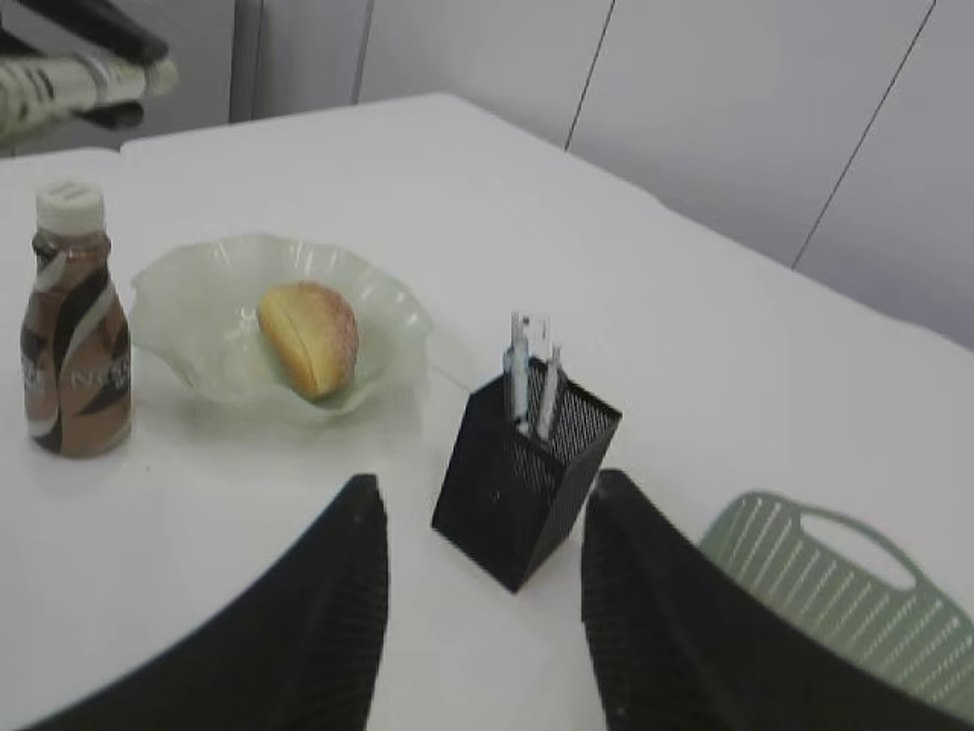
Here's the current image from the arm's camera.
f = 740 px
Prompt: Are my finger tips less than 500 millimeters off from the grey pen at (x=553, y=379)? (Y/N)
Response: Y

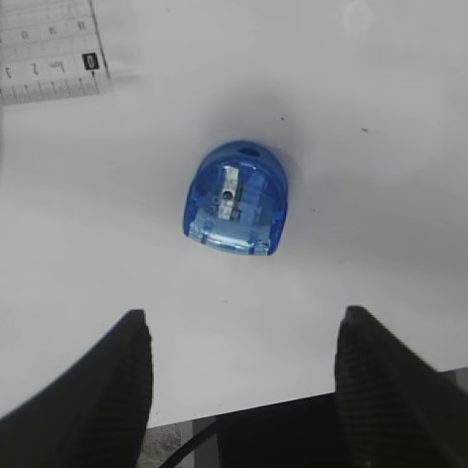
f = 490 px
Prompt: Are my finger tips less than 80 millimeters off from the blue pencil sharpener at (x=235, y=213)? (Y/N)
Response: Y

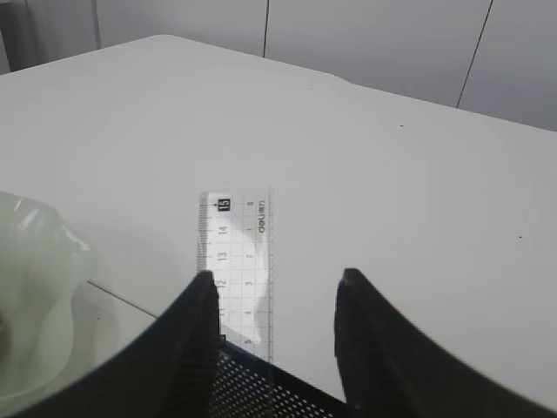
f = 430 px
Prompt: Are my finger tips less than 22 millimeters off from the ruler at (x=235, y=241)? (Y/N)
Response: N

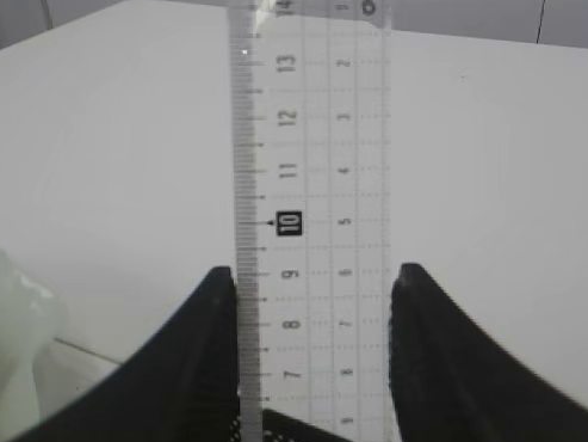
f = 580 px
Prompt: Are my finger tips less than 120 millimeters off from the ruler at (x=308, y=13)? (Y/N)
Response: Y

